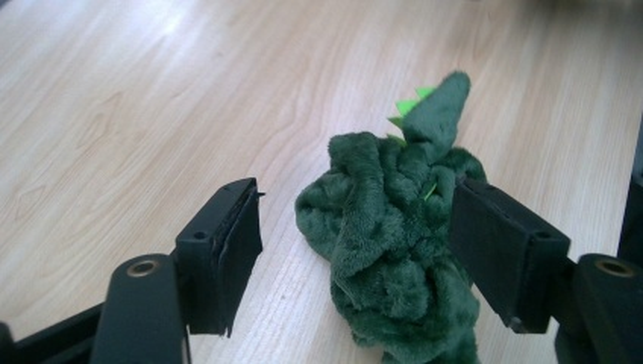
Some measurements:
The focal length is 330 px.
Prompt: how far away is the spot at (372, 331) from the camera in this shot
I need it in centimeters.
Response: That's 16 centimeters.

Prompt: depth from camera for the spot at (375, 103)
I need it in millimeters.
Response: It's 274 millimeters away.

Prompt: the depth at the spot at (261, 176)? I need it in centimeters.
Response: Depth: 26 centimeters.

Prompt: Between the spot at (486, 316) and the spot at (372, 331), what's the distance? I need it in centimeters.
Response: Around 10 centimeters, point to point.

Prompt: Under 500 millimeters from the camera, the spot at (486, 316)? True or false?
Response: True

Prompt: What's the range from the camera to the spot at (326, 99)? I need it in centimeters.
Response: It's 28 centimeters away.

